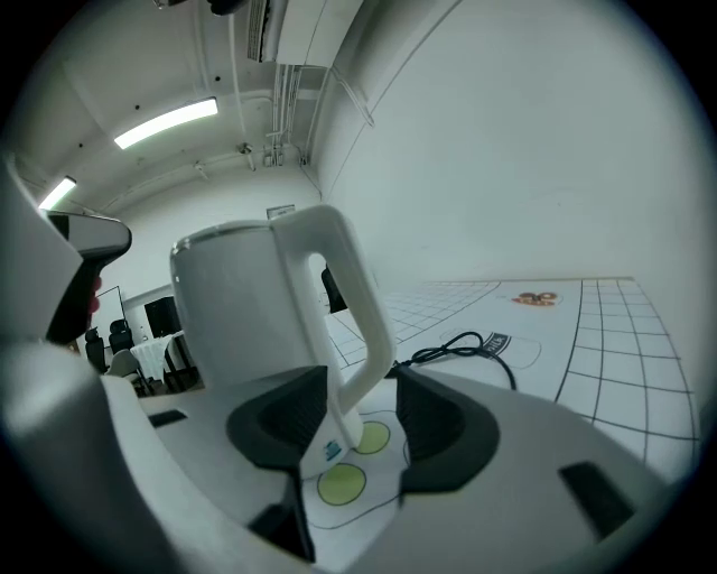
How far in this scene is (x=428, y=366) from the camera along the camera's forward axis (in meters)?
0.25

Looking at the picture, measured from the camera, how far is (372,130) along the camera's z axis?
1033mm

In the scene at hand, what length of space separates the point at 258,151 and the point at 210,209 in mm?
1103

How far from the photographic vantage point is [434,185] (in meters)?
0.79

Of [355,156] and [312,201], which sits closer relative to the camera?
[355,156]

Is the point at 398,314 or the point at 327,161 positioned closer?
the point at 398,314

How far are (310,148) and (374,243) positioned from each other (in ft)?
6.75

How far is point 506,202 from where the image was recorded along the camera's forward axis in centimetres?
50.3

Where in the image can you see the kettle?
(230, 308)

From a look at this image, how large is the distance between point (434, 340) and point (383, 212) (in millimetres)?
1144

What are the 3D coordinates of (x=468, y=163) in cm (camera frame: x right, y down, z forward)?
(49.0, -53.9, 57.8)

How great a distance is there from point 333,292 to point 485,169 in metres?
1.36

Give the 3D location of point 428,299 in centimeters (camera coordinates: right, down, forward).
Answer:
(27.6, 6.2, 63.8)

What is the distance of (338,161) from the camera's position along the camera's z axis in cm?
166.5

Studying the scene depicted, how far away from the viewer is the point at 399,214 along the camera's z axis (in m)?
1.10

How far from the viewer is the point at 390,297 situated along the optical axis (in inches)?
33.83

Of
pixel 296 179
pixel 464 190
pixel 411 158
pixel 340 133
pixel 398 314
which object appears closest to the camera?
pixel 398 314

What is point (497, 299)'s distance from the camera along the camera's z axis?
42.6 cm
